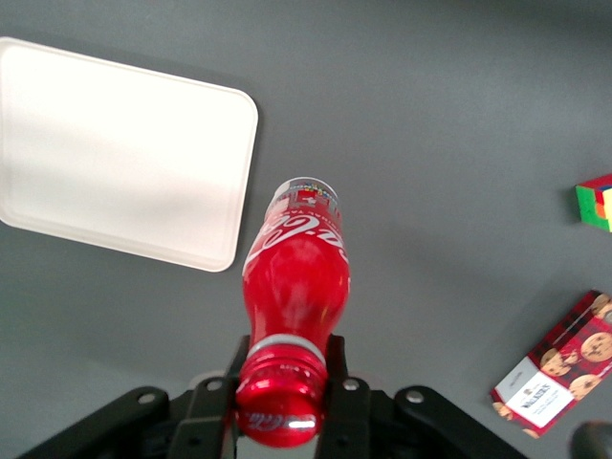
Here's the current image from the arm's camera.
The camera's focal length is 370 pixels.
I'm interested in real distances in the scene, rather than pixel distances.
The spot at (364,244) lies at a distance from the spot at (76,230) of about 44.4cm.
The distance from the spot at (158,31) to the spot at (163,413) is 52.4cm.
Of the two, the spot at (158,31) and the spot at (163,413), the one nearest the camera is the spot at (163,413).
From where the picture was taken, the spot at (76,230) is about 56.8cm away.
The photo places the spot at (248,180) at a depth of 53.4cm.
